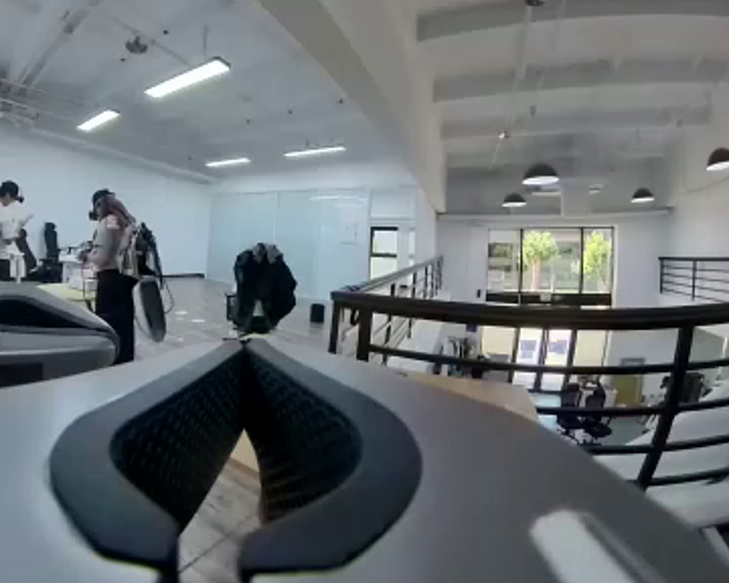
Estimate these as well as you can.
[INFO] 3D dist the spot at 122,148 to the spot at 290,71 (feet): 12.1
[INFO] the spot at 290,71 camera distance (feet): 10.9
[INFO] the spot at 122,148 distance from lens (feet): 13.2
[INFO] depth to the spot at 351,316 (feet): 5.2
